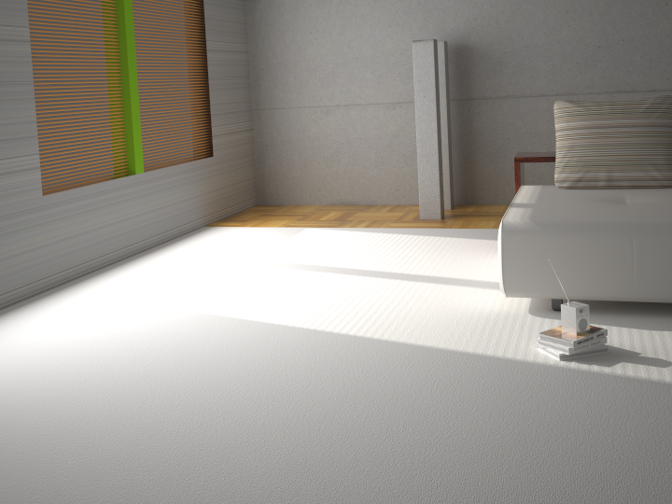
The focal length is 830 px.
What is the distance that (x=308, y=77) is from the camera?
29.2 feet

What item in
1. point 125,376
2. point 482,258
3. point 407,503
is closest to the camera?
point 407,503

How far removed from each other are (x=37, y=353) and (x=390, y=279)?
2.34m

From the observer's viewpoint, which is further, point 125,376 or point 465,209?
point 465,209

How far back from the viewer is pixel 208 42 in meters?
8.06

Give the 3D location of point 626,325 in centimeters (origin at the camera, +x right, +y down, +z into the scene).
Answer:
(150, 37, 445)

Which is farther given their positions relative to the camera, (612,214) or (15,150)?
(15,150)

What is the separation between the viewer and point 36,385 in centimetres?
390

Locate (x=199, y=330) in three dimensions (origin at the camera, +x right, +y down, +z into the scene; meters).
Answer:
(-0.76, 0.44, 4.65)

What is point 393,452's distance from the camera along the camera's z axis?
10.1 ft

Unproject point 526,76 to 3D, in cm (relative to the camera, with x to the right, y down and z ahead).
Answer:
(191, -176, 825)

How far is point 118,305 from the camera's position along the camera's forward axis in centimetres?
525

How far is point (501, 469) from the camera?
116 inches

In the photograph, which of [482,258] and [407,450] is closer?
[407,450]

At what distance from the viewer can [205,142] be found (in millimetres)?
8573

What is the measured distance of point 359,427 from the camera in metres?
3.30

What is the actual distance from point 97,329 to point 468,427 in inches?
94.5

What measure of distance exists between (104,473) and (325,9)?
21.9ft

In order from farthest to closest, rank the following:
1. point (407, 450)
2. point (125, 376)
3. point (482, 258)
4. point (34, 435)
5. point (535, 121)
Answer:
point (535, 121), point (482, 258), point (125, 376), point (34, 435), point (407, 450)

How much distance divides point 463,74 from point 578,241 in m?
4.26

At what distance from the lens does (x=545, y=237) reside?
4.59 meters

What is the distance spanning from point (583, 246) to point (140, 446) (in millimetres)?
2583

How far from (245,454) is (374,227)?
15.3ft
